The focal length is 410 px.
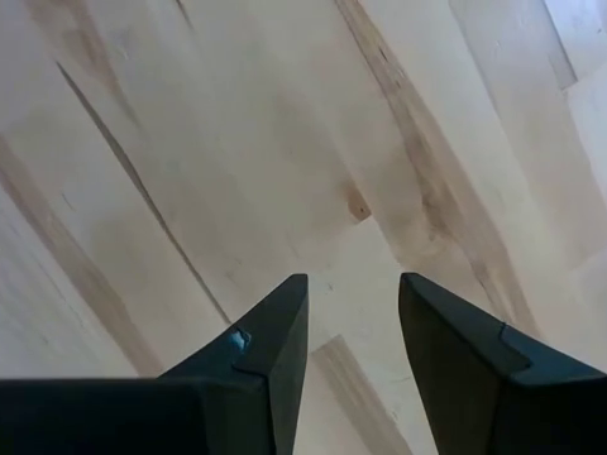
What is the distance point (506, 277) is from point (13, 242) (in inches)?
9.44

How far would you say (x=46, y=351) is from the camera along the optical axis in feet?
0.591

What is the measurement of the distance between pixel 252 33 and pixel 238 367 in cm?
16.7

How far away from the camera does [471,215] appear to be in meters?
0.217

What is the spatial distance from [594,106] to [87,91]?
0.265 m

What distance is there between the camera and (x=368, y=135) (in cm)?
20.2

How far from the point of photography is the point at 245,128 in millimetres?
190

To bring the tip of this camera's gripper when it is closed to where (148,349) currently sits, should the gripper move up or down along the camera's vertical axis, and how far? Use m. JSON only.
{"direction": "down", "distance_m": 0.037}

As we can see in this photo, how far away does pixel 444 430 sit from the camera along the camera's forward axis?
7.9cm

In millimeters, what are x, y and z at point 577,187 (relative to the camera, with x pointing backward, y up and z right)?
(-230, 23, 160)

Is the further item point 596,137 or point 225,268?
point 596,137

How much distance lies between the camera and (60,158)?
17.5 cm

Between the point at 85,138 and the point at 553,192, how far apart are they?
24.0 cm

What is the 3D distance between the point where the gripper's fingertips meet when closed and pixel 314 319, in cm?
9.9

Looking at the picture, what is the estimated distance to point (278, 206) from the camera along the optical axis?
19.6 cm

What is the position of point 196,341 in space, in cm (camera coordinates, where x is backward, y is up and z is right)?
(-19.3, -5.3, -4.9)

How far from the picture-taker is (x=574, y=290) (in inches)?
9.28

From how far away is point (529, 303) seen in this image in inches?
9.04

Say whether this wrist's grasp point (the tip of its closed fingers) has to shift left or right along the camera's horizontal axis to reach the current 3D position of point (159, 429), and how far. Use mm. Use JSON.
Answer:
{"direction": "left", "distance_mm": 28}

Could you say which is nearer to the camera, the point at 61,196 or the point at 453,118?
the point at 61,196

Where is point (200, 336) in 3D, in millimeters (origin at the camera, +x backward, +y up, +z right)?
(-193, -51, -47)

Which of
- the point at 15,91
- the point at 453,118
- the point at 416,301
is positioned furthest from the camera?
the point at 453,118

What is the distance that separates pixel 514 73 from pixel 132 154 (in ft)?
0.650

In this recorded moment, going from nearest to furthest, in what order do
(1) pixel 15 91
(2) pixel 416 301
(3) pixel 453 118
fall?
1. (2) pixel 416 301
2. (1) pixel 15 91
3. (3) pixel 453 118

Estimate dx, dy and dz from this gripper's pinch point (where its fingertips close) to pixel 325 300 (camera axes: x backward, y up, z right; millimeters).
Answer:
(-96, -18, -5)

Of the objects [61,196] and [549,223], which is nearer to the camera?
[61,196]

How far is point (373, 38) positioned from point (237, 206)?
0.345 ft
